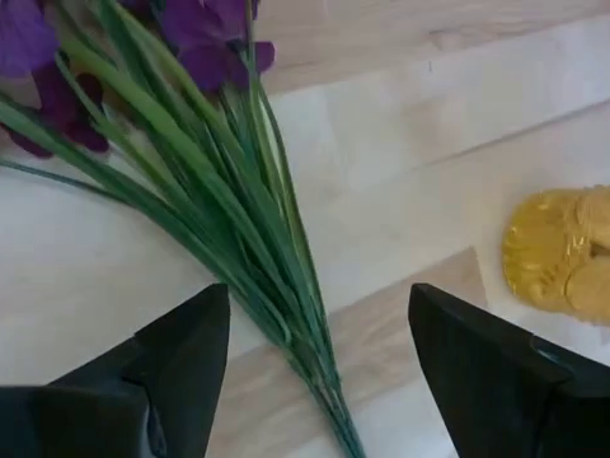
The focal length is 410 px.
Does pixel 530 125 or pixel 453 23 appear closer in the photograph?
pixel 453 23

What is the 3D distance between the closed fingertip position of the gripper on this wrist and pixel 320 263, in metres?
0.056

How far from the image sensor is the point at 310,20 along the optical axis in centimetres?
15.9

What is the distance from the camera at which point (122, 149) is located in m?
0.131

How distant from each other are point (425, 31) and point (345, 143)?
0.064m

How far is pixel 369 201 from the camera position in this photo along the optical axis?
6.84 inches

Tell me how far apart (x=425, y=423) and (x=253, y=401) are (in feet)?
0.285

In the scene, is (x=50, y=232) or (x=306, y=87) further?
(x=306, y=87)

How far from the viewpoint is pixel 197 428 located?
0.257 feet

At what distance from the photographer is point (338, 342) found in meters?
0.171

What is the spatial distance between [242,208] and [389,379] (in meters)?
0.103

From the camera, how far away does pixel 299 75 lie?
15.8 centimetres

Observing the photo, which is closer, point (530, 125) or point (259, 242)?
point (259, 242)

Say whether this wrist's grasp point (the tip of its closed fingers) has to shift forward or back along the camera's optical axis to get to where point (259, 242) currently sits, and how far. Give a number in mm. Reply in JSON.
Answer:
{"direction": "forward", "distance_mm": 33}

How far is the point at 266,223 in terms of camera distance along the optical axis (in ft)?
0.475

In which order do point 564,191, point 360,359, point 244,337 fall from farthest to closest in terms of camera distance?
point 564,191, point 360,359, point 244,337

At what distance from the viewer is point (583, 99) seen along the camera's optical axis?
229 mm

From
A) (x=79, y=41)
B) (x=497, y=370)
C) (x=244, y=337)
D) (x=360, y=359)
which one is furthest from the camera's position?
(x=360, y=359)

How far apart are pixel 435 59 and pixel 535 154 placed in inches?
3.00

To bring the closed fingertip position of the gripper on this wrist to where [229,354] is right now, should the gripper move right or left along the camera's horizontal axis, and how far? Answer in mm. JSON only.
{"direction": "left", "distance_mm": 32}

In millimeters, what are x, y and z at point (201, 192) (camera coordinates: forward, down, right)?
(138, -12, -35)

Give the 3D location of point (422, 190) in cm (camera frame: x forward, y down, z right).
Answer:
(18.5, -1.7, 5.2)

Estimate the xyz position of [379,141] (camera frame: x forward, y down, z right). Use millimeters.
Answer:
(174, -36, 31)

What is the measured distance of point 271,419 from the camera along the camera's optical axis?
0.160 metres

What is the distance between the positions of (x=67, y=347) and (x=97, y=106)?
78 millimetres

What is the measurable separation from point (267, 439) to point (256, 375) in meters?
0.027

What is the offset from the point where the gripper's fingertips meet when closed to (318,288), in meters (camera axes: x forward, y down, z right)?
(0.054, 0.003, 0.001)
